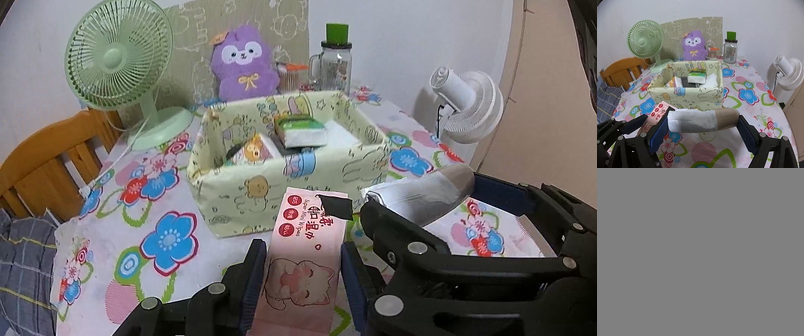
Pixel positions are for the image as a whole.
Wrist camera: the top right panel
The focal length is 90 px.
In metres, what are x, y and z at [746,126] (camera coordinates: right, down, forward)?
(0.048, 0.044, 0.078)

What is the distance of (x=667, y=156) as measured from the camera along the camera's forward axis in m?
0.155

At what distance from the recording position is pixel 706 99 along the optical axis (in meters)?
0.205

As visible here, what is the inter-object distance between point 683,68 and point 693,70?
0.171ft

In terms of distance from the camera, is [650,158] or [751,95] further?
[751,95]

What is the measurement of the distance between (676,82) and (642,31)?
0.341m

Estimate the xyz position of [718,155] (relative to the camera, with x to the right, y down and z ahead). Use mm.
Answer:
(39, 159, 153)

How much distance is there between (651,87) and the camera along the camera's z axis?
213 mm

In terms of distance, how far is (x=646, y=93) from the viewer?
352mm

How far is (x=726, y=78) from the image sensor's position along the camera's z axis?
382mm

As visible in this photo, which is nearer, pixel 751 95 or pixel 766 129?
pixel 766 129

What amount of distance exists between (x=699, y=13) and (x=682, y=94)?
531 millimetres

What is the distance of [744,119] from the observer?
90 millimetres

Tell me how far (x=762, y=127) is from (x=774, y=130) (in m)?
0.048

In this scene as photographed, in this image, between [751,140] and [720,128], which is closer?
[751,140]

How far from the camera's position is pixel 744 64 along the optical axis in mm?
486

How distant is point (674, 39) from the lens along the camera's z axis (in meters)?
0.554
